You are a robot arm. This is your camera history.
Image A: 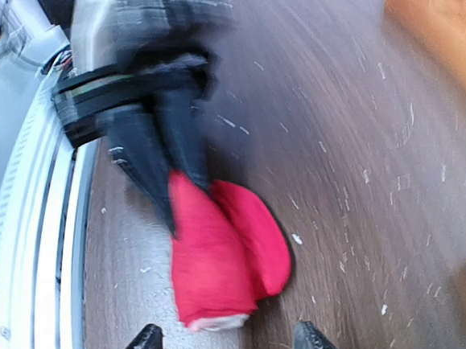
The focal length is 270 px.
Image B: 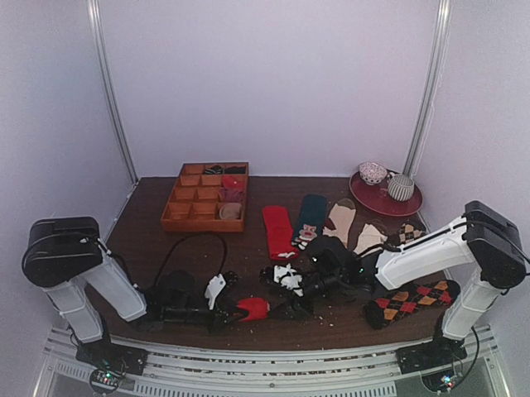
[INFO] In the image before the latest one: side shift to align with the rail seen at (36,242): left: 168 mm
